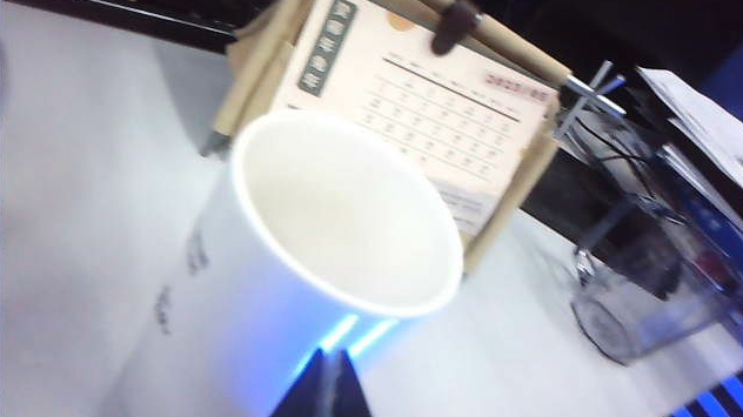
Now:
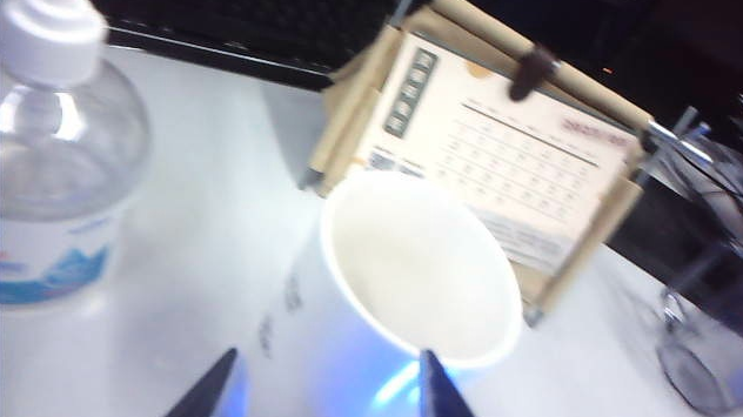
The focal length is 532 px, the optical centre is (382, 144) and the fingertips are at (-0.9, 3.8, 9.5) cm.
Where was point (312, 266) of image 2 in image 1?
[221, 214]
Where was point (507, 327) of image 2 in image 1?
[449, 272]
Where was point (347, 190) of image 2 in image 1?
[263, 128]
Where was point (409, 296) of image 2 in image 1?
[335, 254]
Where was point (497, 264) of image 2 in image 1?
[435, 209]
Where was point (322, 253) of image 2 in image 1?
[235, 196]
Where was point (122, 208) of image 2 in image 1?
out of view
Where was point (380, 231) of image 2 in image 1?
[301, 183]
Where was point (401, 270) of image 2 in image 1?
[325, 227]
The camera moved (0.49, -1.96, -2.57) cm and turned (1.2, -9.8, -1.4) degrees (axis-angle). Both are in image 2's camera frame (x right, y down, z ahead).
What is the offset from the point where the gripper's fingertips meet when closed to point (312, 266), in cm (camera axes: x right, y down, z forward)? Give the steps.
Same point in image 1: (221, 214)
Lens distortion: small
Corrected for the turn = (221, 214) rotated by (-1.2, 9.8, 1.4) degrees = (314, 220)
Shift in y = 220 − 266 = -46 px
Pixels from centre = 220 − 144 = 76 px
Depth = (focal length × move down − pixels from centre × move ahead) ÷ shift = (532 × (-1.96) − 76 × (-2.57)) ÷ (-46) = (-1042.72 − (-195.32)) ÷ (-46) = -847.4 ÷ (-46) = 18.4 cm
Right of the camera = (x − centre x) × depth ÷ focal length = (312 − 382) × 18.4 ÷ 532 = -2.4 cm
Down from the camera = (y − centre y) × depth ÷ focal length = (266 − 144) × 18.4 ÷ 532 = 4.2 cm
From the fingertips = (right, down, depth) − fingertips = (-2.4, 4.2, 18.4) − (-0.9, 3.8, 9.5) = (-1.5, 0.4, 8.9) cm
Would the fingertips close on that exact spot? no
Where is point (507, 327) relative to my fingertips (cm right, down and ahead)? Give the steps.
Same point in image 1: (449, 272)
Lens distortion: small
Corrected for the turn = (449, 272) rotated by (-1.2, 9.8, 1.4) degrees = (542, 292)
Shift in x = 542 − 507 = 35 px
Pixels from centre = 542 − 382 = 160 px
Depth = (focal length × move right − pixels from centre × move ahead) ÷ shift = (532 × 0.49 − 160 × (-2.57)) ÷ 35 = (260.68 − (-411.2)) ÷ 35 = 671.88 ÷ 35 = 19.2 cm
Right of the camera = (x − centre x) × depth ÷ focal length = (507 − 382) × 19.2 ÷ 532 = 4.5 cm
Down from the camera = (y − centre y) × depth ÷ focal length = (327 − 144) × 19.2 ÷ 532 = 6.6 cm
From the fingertips = (right, down, depth) − fingertips = (4.5, 6.6, 19.2) − (-0.9, 3.8, 9.5) = (5.4, 2.8, 9.7) cm
Would the fingertips close on that exact spot? no
